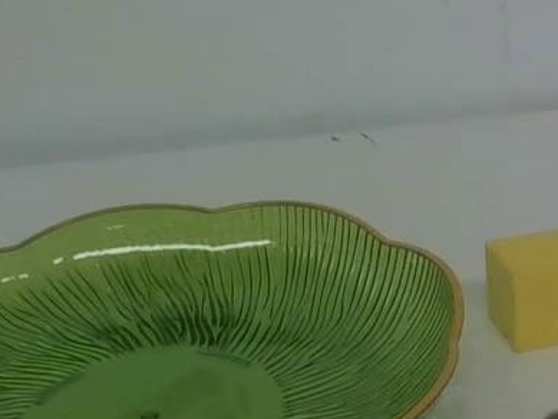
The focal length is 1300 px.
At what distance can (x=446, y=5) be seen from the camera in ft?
2.525

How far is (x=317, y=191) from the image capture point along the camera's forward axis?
715 millimetres

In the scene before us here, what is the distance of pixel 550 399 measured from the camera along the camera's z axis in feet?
1.641

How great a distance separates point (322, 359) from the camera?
538mm

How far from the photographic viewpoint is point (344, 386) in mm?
514

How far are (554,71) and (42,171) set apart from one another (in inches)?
12.43

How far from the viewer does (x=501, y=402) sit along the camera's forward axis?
0.501 meters

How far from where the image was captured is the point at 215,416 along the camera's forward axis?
50.8 cm

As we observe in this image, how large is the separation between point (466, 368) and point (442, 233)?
0.131m

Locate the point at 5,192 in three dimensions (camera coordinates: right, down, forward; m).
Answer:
(-0.163, -0.010, 0.765)

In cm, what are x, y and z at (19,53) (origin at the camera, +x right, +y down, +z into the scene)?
(-15.8, -9.5, 78.3)

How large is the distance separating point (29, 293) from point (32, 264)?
0.014 meters

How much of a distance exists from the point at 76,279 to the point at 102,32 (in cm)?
23.7

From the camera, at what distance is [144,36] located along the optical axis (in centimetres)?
77.7

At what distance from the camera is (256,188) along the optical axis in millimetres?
725

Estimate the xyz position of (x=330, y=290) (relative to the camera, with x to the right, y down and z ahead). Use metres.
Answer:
(0.022, 0.034, 0.554)

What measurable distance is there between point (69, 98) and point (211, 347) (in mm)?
289

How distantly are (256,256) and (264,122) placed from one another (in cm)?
23.9
